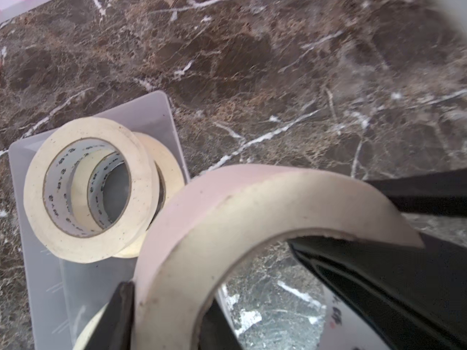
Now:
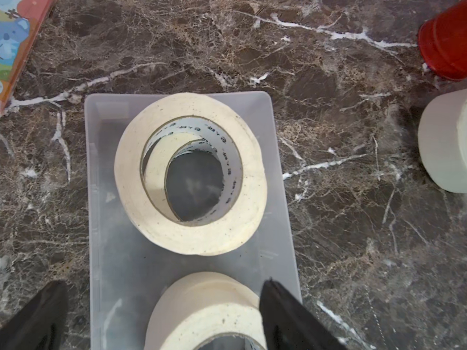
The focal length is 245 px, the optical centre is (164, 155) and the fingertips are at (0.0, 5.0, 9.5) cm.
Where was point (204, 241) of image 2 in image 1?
[101, 249]
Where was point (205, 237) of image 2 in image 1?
[102, 245]
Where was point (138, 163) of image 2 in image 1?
[40, 193]
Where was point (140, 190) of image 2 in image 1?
[44, 216]
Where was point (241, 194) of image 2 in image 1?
[131, 199]
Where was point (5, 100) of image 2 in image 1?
out of view
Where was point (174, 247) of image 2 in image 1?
[76, 258]
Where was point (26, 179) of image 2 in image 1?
[0, 220]
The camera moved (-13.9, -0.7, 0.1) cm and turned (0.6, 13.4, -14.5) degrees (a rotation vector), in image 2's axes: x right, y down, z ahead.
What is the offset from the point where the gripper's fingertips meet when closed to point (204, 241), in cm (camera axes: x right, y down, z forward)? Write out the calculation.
Same point in image 1: (101, 249)
Lens distortion: small
With the camera's turn undone = (101, 249) rotated by (-0.6, -13.4, 14.5) degrees = (9, 234)
Parallax in x = 9 - 204 = -195 px
Pixels from centre = 9 - 164 = -155 px
Depth = (focal length · move right - pixels from centre · move ahead) / parallax = (245 · (-13.9) - (-155) · 0.1) / (-195) = (-3405.5 - (-15.5)) / (-195) = -3390 / (-195) = 17.4 cm
Right of the camera ≈ 2.9 cm
Down from the camera ≈ 5.8 cm
From the fingertips = (right, down, depth) - fingertips = (2.9, 5.8, 17.4) - (0.0, 5.0, 9.5) = (2.9, 0.8, 7.9) cm
Would closing now pinch that exact spot? no
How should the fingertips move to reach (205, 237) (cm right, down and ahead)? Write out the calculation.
Same point in image 1: (102, 245)
Lens distortion: small
With the camera's turn undone = (102, 245) rotated by (-0.6, -13.4, 14.5) degrees = (12, 229)
Parallax in x = 12 - 205 = -193 px
Pixels from centre = 12 - 164 = -152 px
Depth = (focal length · move right - pixels from centre · move ahead) / parallax = (245 · (-13.9) - (-152) · 0.1) / (-193) = (-3405.5 - (-15.2)) / (-193) = -3390.3 / (-193) = 17.6 cm
Right of the camera ≈ 3.0 cm
Down from the camera ≈ 5.6 cm
From the fingertips = (right, down, depth) - fingertips = (3.0, 5.6, 17.6) - (0.0, 5.0, 9.5) = (3.0, 0.6, 8.1) cm
Would closing now pinch that exact spot? no
